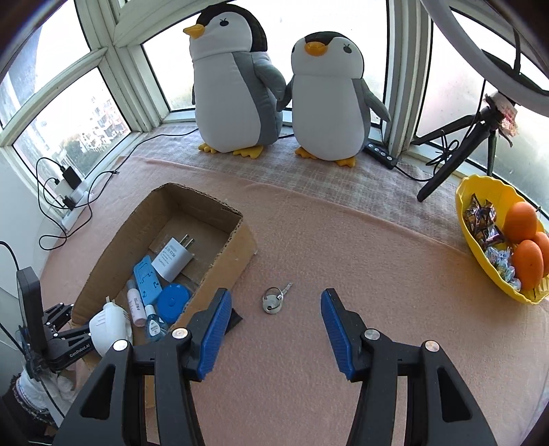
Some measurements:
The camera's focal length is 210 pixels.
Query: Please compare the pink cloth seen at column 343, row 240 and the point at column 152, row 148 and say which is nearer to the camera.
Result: The pink cloth seen at column 343, row 240
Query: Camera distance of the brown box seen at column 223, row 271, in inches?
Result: About 7.9 in
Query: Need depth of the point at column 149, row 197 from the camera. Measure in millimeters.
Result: About 264 mm
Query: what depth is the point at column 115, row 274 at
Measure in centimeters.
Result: About 24.5 cm
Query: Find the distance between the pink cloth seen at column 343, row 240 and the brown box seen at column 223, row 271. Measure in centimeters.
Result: About 14.7 cm
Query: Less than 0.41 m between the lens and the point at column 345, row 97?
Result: Yes
